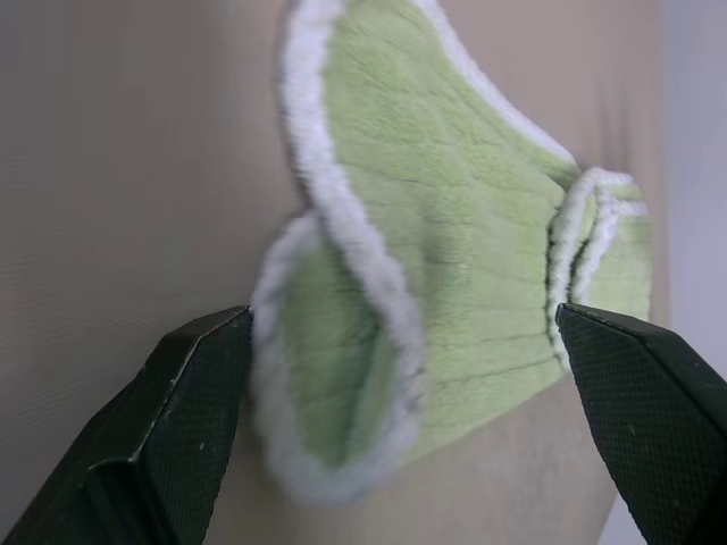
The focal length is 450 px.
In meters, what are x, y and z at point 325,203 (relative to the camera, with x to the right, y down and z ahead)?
(-0.009, -0.016, 0.105)

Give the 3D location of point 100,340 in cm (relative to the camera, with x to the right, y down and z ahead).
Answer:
(-4.4, 1.1, 7.4)

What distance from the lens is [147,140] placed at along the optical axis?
0.081 meters

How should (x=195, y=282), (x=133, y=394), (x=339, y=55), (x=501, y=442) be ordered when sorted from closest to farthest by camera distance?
(x=133, y=394)
(x=195, y=282)
(x=339, y=55)
(x=501, y=442)

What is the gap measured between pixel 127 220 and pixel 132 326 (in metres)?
0.019

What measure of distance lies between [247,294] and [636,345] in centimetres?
7.2

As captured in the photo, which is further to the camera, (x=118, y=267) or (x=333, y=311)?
(x=333, y=311)

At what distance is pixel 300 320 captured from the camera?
101 millimetres

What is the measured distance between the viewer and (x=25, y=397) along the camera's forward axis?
67 millimetres

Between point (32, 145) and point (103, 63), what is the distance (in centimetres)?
2.0

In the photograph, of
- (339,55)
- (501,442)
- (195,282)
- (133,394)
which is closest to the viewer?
(133,394)

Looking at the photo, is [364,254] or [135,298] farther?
[364,254]

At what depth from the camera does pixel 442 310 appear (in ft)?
0.444

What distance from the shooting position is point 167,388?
0.206ft

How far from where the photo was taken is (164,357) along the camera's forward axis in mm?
69

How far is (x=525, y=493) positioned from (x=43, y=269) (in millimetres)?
221

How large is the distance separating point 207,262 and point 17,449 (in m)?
0.042

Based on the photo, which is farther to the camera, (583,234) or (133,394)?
(583,234)

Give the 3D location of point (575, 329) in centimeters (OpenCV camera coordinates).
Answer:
(4.5, 1.2, 9.5)

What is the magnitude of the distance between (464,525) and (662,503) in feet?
0.388

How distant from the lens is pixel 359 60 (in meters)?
0.116

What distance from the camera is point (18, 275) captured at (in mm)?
67

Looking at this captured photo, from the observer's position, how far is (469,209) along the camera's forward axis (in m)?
0.147
